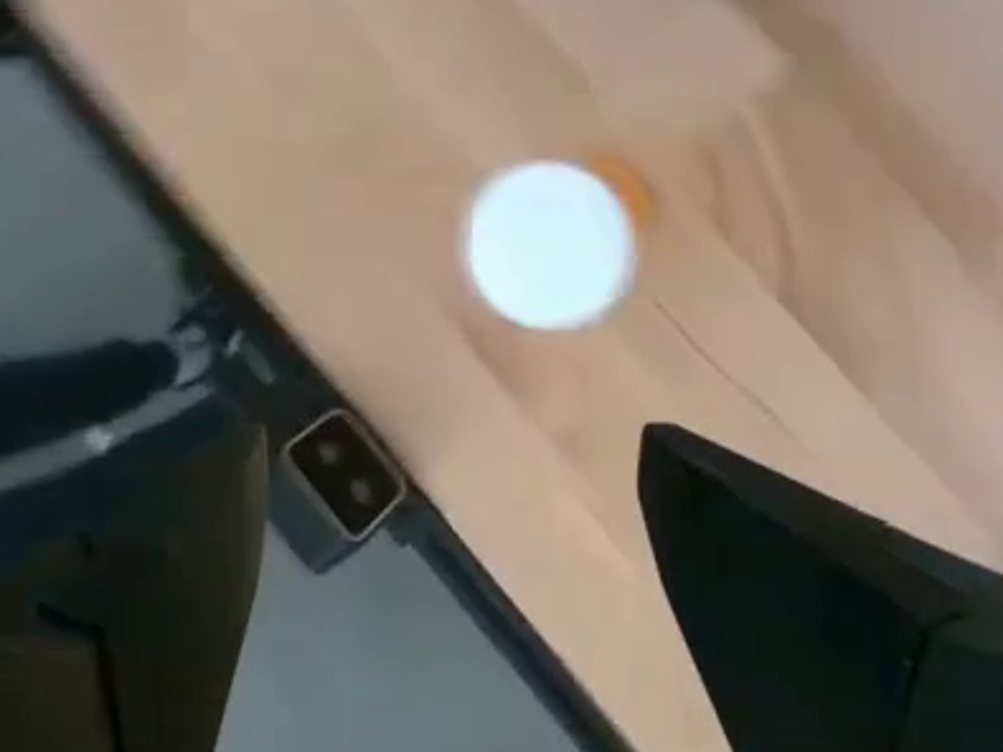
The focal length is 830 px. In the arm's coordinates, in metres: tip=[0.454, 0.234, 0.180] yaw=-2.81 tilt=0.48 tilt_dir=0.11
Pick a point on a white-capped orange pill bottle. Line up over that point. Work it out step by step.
White-capped orange pill bottle: at (552, 245)
Going straight down, the gripper lands at: (634, 283)
Offset right in the image ≈ -0.021 m
Offset up in the image ≈ 0.009 m
Image right, in the arm's axes = (cos(yaw), sin(yaw)) = (cos(-2.81), sin(-2.81)) = (-0.946, -0.326)
Image up, in the arm's axes = (-sin(yaw), cos(yaw)) = (0.326, -0.946)
Move = offset right × image right + offset up × image up = -0.021 × (-0.946, -0.326) + 0.009 × (0.326, -0.946) = (0.023, -0.002) m
Target = tip + move = (0.454, 0.234) + (0.023, -0.002) = (0.477, 0.232) m
Length of the move = √(0.023² + (-0.002)²) = 0.023 m
Lined up to begin with (within 0.02 m)? 0.023 ≥ 0.02, so no
